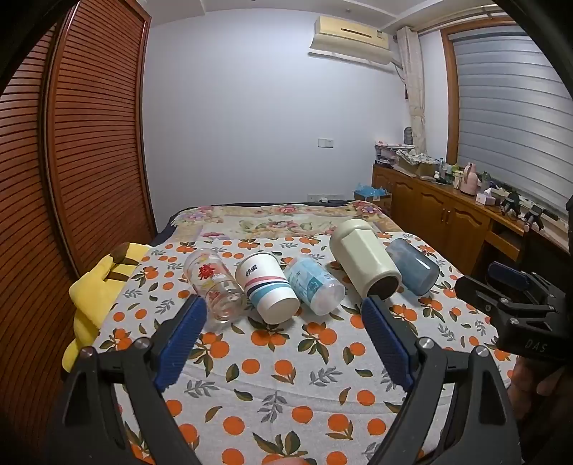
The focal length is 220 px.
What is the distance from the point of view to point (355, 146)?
2.164m

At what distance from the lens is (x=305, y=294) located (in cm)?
28.6

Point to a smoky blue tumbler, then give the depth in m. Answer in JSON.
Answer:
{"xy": [414, 267], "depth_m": 0.327}

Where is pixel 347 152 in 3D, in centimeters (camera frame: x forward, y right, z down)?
(218.4, 66.7, -91.9)

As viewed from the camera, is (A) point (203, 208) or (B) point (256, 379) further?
(A) point (203, 208)

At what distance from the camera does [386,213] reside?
196.0 centimetres

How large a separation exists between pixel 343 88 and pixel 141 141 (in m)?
1.958

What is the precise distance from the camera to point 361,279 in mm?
299

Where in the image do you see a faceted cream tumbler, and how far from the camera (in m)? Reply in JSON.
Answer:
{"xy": [364, 263], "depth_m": 0.305}

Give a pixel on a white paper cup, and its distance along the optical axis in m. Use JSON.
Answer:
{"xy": [269, 290], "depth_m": 0.265}

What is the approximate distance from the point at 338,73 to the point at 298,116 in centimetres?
69.3

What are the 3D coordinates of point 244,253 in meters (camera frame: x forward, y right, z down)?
(0.442, -0.082, 0.032)

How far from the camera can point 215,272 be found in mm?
285

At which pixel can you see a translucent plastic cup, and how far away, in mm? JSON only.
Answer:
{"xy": [315, 286], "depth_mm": 279}

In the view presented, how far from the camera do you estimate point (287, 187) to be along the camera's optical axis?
2268 mm

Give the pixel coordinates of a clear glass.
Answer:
[215,286]

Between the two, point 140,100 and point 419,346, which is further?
point 140,100

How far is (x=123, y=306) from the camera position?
271mm

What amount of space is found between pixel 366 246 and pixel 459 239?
138.8 cm

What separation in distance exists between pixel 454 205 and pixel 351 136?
1.330 meters

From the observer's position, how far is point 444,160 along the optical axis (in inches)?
63.55

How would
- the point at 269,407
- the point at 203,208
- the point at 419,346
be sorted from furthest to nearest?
the point at 203,208 → the point at 269,407 → the point at 419,346
